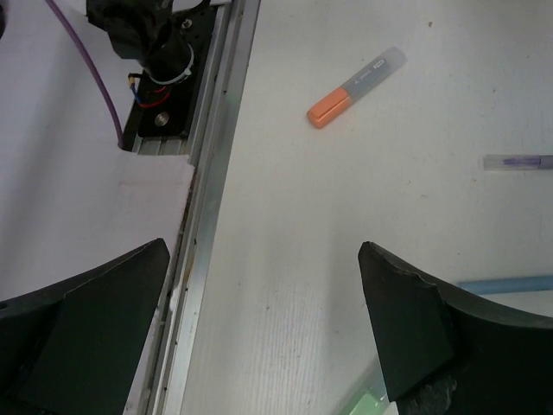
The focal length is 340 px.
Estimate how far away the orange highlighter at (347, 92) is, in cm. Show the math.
Physical size: about 12.3 cm
Edge pixels: (311, 121), (401, 51)
Size in pixels = sqrt((401 - 311)^2 + (121 - 51)^2) = 114 px
Depth = focal length * physical size / size in pixels = 340 * 12.3 / 114 = 36.7 cm
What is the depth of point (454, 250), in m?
0.286
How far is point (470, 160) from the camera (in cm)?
30.5
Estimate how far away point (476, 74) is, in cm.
33.0
